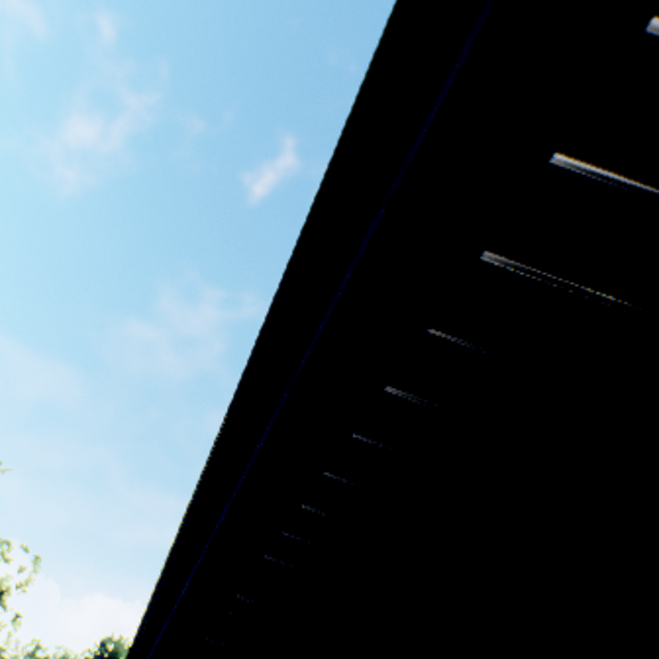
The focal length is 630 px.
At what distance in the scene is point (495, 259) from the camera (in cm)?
132

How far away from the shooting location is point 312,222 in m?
1.29

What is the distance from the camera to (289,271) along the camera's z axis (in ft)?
4.58

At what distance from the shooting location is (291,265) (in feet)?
4.54
